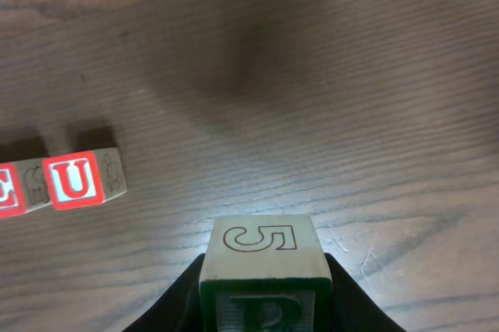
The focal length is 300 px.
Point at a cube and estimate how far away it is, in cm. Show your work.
Location: (264, 287)
Edges: (200, 273), (329, 273)
Apparent size = 329 - 200 = 129 px
Physical size ~ 3.1 cm
Distance = focal length * physical size / apparent size = 300 * 3.1 / 129 = 7.2 cm
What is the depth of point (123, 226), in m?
0.201
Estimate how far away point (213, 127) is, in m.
0.193
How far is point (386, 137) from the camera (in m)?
0.194
